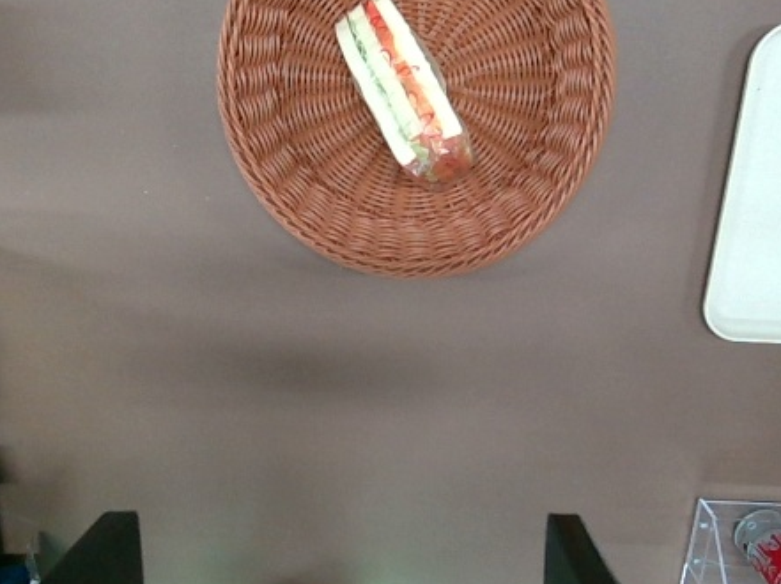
the sandwich at x=402, y=82 z-depth: 464 millimetres
the round reddish-brown basket at x=289, y=172 left or right of hand: Left
tool-frame planar end effector move to the sandwich at x=402, y=82: Right: 16 millimetres / up: 150 millimetres
EE-frame vertical error the round reddish-brown basket at x=289, y=172: Up: 92 millimetres
